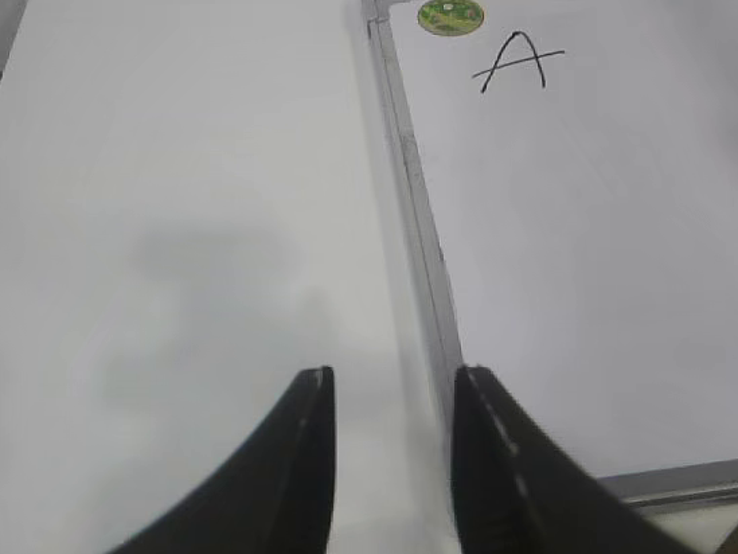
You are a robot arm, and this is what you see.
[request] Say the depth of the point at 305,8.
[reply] 0.584 meters.
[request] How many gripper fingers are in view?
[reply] Two
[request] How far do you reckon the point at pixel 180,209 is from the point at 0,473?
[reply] 0.189 meters.
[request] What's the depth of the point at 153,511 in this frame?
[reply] 0.342 meters.
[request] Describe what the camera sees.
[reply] Two dark gripper fingers reach in from the bottom of the view over a smooth, pale surface. To the right is a white panel with a grey edge, which looks like a whiteboard. Near the top of the panel are a dark hand-drawn mark and a green patterned oval.
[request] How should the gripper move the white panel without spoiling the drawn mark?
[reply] Hold it by its grey edge and avoid rubbing the mark.
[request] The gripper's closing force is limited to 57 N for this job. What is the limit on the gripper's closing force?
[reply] The closing force is limited to 57 N.
